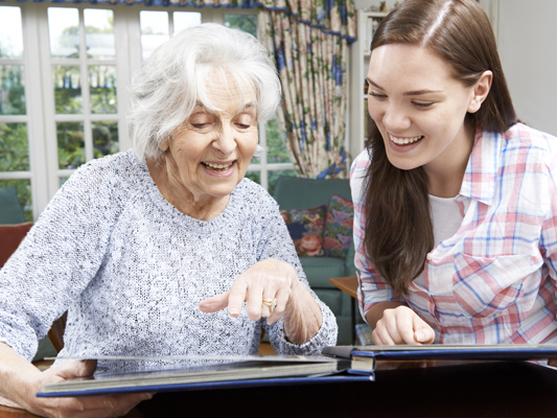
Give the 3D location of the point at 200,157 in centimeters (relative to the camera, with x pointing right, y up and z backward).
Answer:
(-14, 9, -96)

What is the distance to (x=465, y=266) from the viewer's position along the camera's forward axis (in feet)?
3.25

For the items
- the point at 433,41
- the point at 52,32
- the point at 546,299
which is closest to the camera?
the point at 433,41

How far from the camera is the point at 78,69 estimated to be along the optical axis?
4275mm

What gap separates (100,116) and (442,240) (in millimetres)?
3783

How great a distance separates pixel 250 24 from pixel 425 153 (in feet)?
13.3

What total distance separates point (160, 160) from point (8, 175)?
374 centimetres

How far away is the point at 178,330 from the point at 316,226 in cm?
279

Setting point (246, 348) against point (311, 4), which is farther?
point (311, 4)

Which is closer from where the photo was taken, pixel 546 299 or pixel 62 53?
pixel 546 299

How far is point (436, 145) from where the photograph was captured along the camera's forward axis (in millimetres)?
933

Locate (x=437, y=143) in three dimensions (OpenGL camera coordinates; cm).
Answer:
(28, 12, -93)

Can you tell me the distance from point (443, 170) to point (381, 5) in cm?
381

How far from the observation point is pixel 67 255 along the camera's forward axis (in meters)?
0.94

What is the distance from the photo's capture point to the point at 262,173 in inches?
187

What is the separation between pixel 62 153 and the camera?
4.36 metres

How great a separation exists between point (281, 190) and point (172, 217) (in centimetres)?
314

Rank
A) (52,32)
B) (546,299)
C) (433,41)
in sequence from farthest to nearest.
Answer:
(52,32), (546,299), (433,41)

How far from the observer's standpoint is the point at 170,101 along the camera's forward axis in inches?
37.3

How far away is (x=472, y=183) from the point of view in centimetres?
99

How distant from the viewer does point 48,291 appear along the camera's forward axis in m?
0.91

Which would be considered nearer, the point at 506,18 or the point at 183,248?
the point at 183,248

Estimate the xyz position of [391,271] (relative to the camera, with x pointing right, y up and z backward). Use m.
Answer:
(0.23, -0.13, -1.09)
